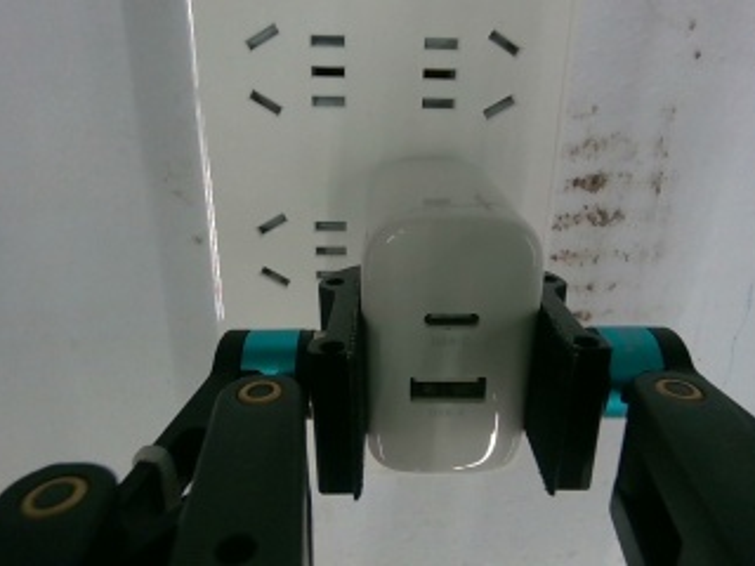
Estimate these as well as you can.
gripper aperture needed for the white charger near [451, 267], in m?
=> 0.030 metres
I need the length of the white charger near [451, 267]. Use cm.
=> 6.9 centimetres
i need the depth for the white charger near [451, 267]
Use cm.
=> 8.5 centimetres
